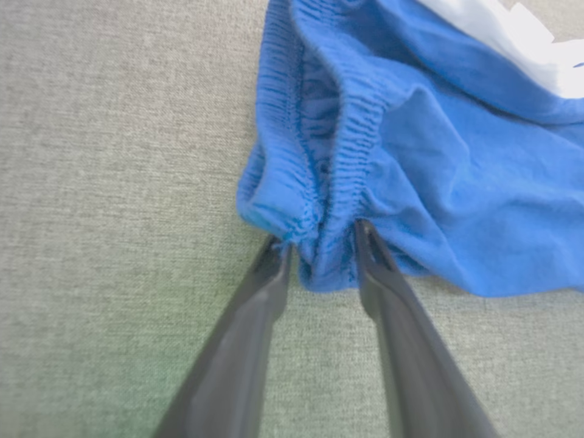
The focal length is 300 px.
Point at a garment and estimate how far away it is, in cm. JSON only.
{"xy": [525, 187], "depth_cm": 13.1}
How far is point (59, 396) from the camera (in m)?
0.091
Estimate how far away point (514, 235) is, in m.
0.127
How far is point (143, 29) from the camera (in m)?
0.129
